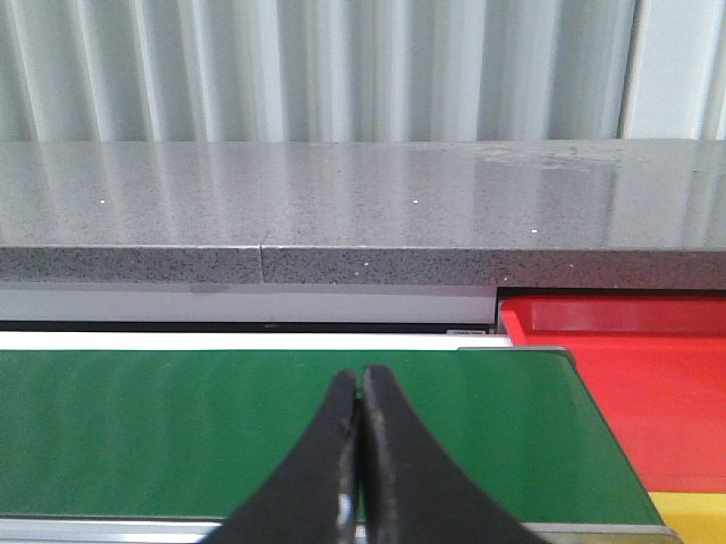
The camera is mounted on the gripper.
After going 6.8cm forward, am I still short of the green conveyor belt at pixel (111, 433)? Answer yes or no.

yes

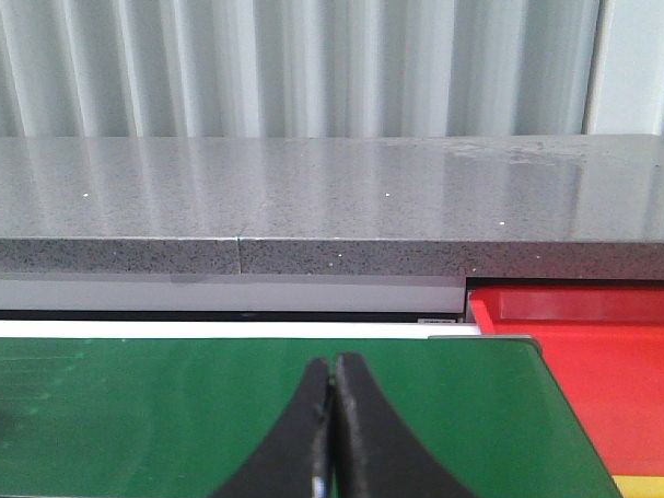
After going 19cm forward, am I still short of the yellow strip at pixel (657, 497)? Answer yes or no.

no

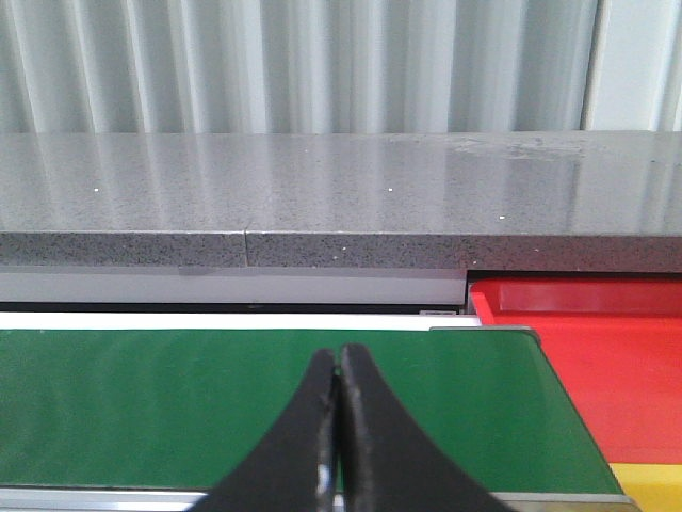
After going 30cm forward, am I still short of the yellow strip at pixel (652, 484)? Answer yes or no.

no

